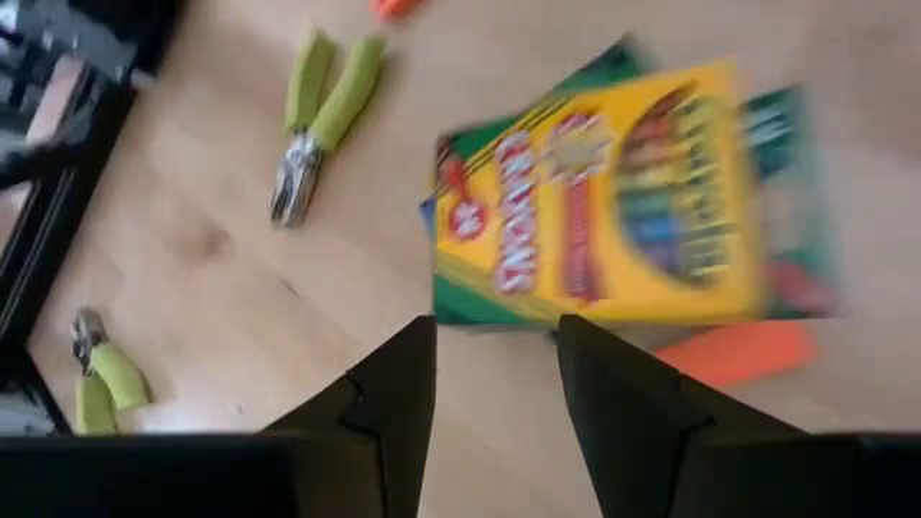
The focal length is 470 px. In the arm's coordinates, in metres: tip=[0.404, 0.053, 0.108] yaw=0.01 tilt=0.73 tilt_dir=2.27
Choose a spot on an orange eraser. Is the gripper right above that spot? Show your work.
Orange eraser: at (743, 351)
Where the gripper would land: (608, 338)
Offset right in the image ~ 0.051 m
Offset up in the image ~ -0.006 m
Image right, in the arm's axes = (cos(yaw), sin(yaw)) = (cos(0.01), sin(0.01)) = (1.000, 0.010)
Image up, in the arm's axes = (-sin(yaw), cos(yaw)) = (-0.010, 1.000)
Move = offset right * image right + offset up * image up = 0.051 * (1.000, 0.010) + (-0.006) * (-0.010, 1.000) = (0.051, -0.005) m
New position = tip + move = (0.404, 0.053) + (0.051, -0.005) = (0.455, 0.048) m
Distance to move = sqrt(0.051**2 + (-0.005)**2) = 0.051 m
Lined up (within 0.02 m)? 0.051 >= 0.02, so no
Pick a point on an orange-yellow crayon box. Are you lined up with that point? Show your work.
Orange-yellow crayon box: at (596, 225)
Where the gripper would land: (608, 338)
Offset right in the image ~ 0.014 m (as if seen from straight overhead; perspective puts the point's pixel left of the landing spot)
Offset up in the image ~ 0.033 m
Image right, in the arm's axes = (cos(yaw), sin(yaw)) = (cos(0.01), sin(0.01)) = (1.000, 0.010)
Image up, in the arm's axes = (-sin(yaw), cos(yaw)) = (-0.010, 1.000)
Move = offset right * image right + offset up * image up = 0.014 * (1.000, 0.010) + 0.033 * (-0.010, 1.000) = (0.014, 0.033) m
New position = tip + move = (0.404, 0.053) + (0.014, 0.033) = (0.418, 0.086) m
Distance to move = sqrt(0.014**2 + 0.033**2) = 0.036 m
Lined up (within 0.02 m)? 0.036 >= 0.02, so no
